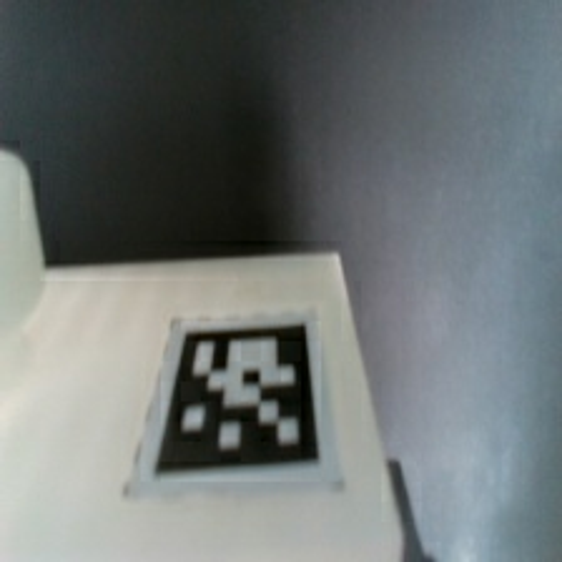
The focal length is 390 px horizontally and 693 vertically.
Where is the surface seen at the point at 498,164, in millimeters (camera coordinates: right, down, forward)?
(50, -15, 94)

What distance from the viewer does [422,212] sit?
0.097m

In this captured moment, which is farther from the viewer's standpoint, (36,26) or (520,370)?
(520,370)

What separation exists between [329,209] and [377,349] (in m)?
0.026

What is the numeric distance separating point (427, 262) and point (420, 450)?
3.2cm

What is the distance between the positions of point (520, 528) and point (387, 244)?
6.8 cm

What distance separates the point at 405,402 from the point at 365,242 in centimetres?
3.0

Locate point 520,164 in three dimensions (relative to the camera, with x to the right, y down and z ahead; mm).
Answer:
(56, -15, 94)

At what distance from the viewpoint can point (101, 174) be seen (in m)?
0.094

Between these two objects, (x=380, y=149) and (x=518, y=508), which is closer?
(x=380, y=149)

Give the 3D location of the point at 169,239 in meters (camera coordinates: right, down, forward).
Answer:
(-0.028, -0.005, 0.097)

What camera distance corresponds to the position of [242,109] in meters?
0.091

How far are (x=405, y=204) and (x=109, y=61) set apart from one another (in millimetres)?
71

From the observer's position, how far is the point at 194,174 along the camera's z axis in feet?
0.308

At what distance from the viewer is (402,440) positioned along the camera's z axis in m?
0.111

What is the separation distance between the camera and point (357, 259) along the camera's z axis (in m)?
0.099

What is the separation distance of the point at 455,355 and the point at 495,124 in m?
0.035

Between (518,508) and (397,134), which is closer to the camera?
(397,134)

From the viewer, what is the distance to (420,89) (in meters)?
0.090

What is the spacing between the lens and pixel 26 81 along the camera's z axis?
0.089 metres

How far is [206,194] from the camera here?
95mm
